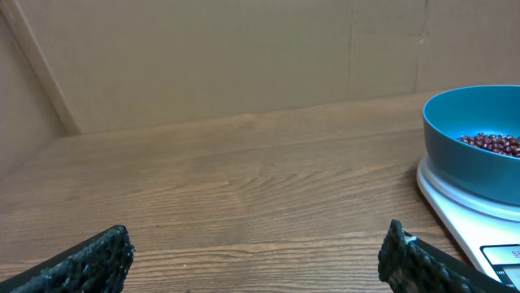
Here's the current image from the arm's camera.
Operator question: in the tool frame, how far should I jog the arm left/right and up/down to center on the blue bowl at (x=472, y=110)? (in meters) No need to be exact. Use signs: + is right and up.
(0.27, -0.03)
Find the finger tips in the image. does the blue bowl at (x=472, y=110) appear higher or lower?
higher
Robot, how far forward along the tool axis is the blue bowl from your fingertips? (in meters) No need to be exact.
0.25
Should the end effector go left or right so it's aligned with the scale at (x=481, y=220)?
right
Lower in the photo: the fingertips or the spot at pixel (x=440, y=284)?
the spot at pixel (x=440, y=284)
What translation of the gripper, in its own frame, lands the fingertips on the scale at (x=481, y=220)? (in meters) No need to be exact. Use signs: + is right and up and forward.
(0.22, -0.10, 0.13)
